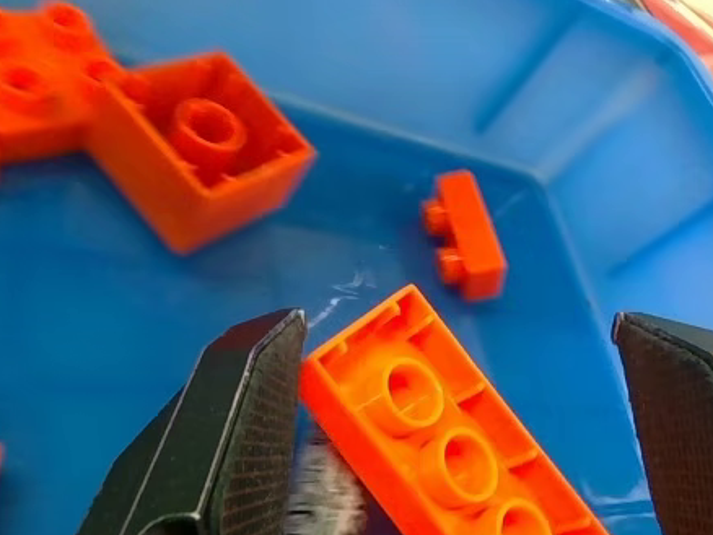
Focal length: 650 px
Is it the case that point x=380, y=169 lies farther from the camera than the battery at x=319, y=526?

Yep.

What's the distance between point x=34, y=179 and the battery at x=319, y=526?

The distance of point x=34, y=179 from the battery at x=319, y=526 is about 3.4 inches.

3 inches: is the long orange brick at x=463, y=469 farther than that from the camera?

Yep.

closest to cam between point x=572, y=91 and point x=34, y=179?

Between point x=572, y=91 and point x=34, y=179, the one that comes first in depth is point x=34, y=179.

